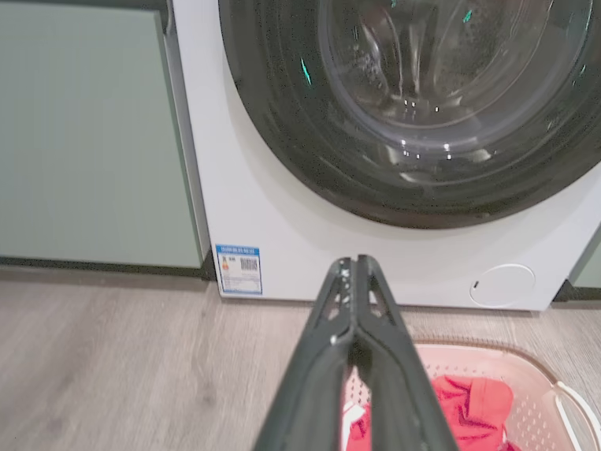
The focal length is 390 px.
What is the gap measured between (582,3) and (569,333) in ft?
1.922

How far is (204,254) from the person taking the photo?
0.674m

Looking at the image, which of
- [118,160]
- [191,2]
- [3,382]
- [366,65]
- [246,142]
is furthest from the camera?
[3,382]

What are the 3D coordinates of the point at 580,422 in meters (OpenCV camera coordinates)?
(0.308, 0.221, 0.380)

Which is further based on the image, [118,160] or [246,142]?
[118,160]

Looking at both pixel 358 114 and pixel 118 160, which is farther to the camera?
pixel 118 160

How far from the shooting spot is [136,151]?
55.3 cm

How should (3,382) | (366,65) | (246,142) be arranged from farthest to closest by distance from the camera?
1. (3,382)
2. (246,142)
3. (366,65)

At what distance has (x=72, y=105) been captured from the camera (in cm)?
52.0

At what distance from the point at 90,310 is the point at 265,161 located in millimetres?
453

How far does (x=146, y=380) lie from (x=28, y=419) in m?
0.153

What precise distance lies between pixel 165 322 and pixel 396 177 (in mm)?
478

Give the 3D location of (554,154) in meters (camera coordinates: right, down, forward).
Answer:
(0.322, -0.092, 0.445)

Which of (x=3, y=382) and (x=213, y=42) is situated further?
(x=3, y=382)

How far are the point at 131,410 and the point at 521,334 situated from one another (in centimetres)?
65.6

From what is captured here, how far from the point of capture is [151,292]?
2.527 ft

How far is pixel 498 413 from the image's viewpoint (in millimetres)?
460

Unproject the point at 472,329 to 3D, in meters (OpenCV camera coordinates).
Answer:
(0.317, 0.194, 0.677)

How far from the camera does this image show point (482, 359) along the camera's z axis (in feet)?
1.564

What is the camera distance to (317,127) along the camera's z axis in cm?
47.4

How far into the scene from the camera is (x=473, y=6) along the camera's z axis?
1.341ft

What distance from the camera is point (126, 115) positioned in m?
0.521

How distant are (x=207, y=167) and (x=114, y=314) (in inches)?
14.13
